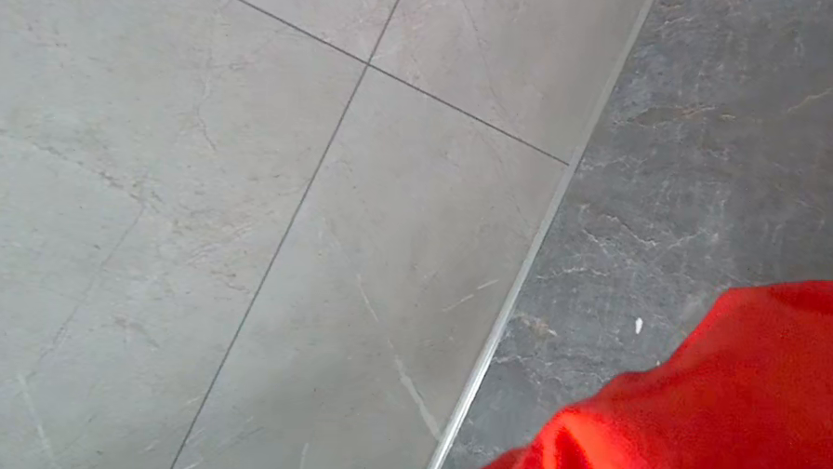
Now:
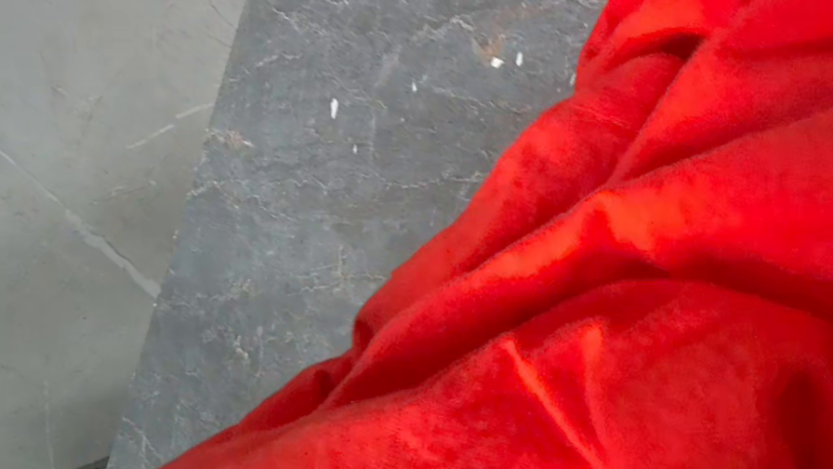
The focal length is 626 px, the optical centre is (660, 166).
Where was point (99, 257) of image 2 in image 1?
[405, 395]
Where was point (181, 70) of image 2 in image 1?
[488, 254]
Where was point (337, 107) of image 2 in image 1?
[642, 326]
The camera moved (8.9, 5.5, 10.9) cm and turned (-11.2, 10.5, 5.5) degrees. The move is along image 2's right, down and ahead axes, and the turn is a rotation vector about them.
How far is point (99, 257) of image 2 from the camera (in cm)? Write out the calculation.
In image 1: (405, 395)
Lens distortion: small, but non-square pixels can throw off triangulation
Estimated depth: about 48.7 cm
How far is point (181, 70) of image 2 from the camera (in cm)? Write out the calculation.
In image 1: (488, 254)
Lens distortion: small
With the camera's turn undone = (488, 254) rotated by (11.2, -10.5, -5.5) degrees = (363, 155)
Shift in x = 363 - 181 = 182 px
Pixels from centre = 363 - 660 = -297 px
Depth = (focal length * move right - pixels from centre * move ahead) / shift = (626 * 8.9 - (-297) * 10.9) / 182 = (5571.4 - (-3237.3)) / 182 = 8808.7 / 182 = 48.4 cm
